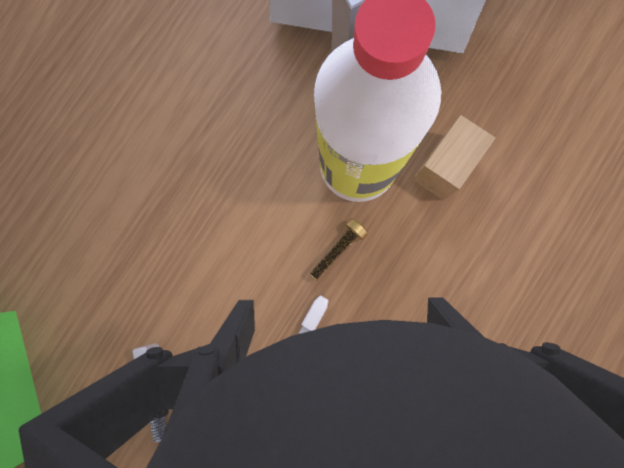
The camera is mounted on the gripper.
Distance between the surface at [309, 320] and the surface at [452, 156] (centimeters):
16.3 centimeters
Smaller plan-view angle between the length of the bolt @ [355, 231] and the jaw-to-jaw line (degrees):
47 deg
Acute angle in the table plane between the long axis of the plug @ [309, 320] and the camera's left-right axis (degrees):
61 deg
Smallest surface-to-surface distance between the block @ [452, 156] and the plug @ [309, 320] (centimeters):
12.1 centimeters
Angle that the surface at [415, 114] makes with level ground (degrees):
62 deg
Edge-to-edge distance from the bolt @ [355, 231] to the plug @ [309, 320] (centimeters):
1.2 centimeters
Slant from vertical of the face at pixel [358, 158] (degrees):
0 deg
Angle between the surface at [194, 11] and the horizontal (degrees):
0 deg
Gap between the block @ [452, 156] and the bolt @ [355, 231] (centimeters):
5.9 centimeters
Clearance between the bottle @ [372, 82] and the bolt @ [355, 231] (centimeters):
1.6 centimeters
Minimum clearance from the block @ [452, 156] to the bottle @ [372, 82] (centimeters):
1.4 centimeters
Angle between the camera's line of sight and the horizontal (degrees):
83 deg
